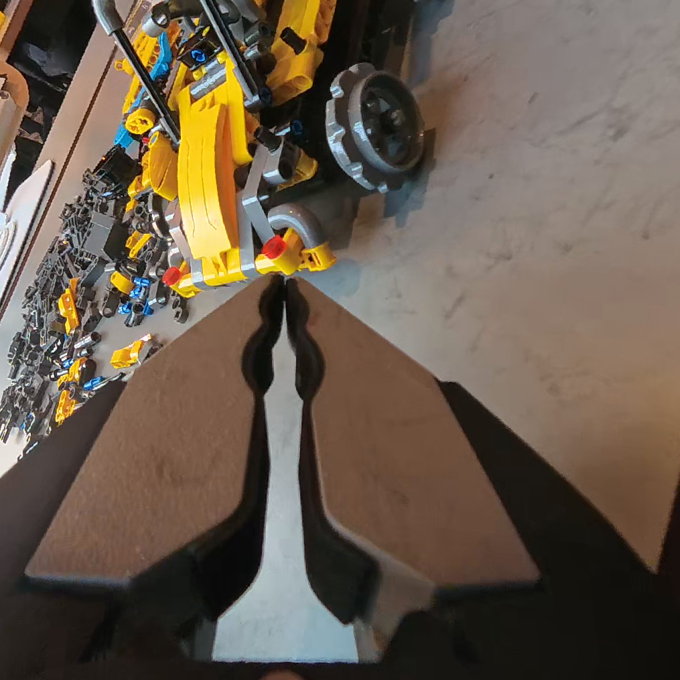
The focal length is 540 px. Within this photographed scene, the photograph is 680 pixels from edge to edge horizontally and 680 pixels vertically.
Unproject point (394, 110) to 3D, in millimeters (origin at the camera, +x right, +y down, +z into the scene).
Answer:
(16, -74, 175)

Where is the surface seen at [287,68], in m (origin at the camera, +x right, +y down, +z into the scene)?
(-0.020, -0.096, 0.188)

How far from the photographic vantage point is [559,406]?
12.8cm

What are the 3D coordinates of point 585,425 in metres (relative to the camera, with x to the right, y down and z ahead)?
(0.052, 0.018, 0.123)

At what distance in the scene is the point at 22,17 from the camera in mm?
1471

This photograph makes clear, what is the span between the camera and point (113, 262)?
0.332 m

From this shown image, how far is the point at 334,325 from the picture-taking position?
4.35 inches

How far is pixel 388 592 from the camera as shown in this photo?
0.224 ft

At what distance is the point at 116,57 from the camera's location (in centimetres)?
55.2

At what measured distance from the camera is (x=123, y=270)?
12.74 inches

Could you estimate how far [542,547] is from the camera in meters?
0.072

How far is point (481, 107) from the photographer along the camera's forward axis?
6.87 inches
